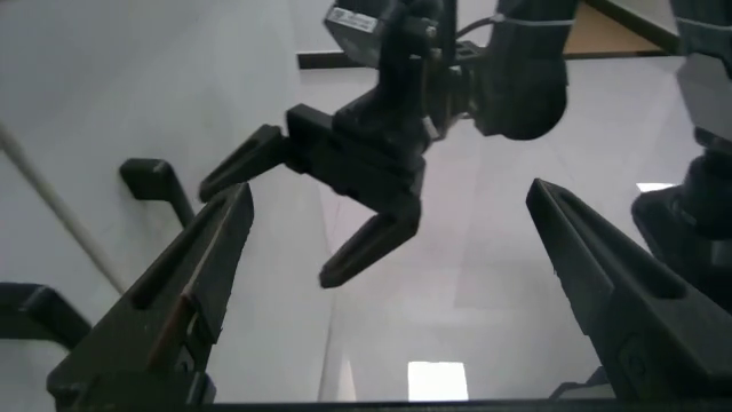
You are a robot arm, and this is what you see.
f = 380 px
Q: How much distance separates the camera from the spot at pixel (47, 189) in centimeters? A rough figure will do.
A: 14 centimetres
Q: The spot at pixel (72, 299) further away than the spot at pixel (132, 20)? Yes or no?
A: no
Q: Estimate how far from the lens the spot at pixel (89, 256) is. (in centimeters) A rough figure will do.
A: 17 centimetres
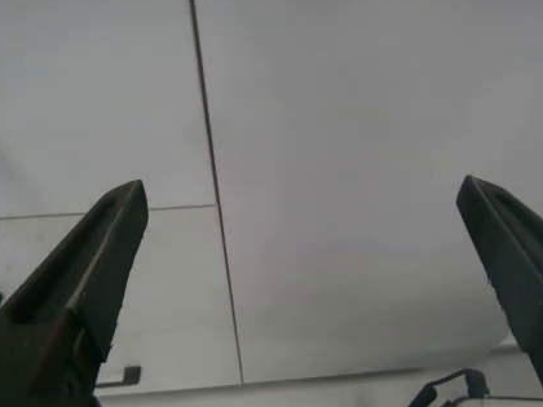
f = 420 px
Q: How much distance separates the camera from the spot at pixel (76, 105) in centimeters? A rough figure will do.
A: 24 centimetres
Q: The spot at pixel (422, 138) further away than the spot at pixel (515, 291)? Yes or no?
A: yes
Q: Estimate how far from the lens the spot at pixel (379, 52) is. (in centimeters) A rough figure will do.
A: 23 centimetres
